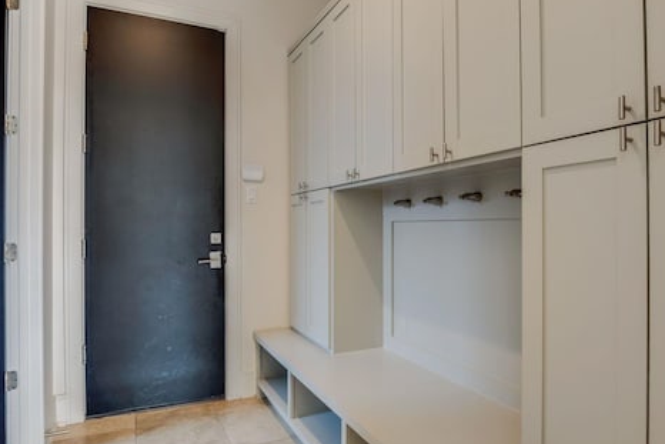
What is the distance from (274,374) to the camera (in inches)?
120

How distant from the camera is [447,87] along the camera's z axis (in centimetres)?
157

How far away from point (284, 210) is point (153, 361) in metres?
1.25

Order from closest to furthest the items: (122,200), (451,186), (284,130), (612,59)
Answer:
(612,59)
(451,186)
(122,200)
(284,130)

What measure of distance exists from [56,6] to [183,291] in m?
1.81

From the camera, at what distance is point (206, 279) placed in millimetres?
2839

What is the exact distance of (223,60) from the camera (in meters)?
2.89

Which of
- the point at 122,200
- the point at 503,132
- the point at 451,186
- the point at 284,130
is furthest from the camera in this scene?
the point at 284,130

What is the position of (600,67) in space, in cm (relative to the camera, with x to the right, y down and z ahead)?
(64, -37, 105)

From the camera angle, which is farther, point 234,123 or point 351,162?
point 234,123

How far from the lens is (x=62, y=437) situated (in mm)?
2404

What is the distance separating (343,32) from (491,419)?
1.91 m

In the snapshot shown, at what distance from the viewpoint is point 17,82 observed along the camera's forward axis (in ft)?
6.84

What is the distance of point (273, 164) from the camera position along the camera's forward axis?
3061mm

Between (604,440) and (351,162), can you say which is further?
(351,162)

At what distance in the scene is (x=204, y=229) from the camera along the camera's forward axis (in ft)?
9.28

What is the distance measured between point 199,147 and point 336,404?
1.77m

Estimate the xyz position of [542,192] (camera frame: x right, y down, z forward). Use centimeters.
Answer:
(57, -8, 122)

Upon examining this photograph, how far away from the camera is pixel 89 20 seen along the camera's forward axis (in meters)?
2.54

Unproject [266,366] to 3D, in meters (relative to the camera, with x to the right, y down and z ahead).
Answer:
(-0.45, 0.95, 3.02)

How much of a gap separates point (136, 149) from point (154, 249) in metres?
0.61

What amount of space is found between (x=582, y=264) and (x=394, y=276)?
1.49m

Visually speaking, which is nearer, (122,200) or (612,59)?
(612,59)
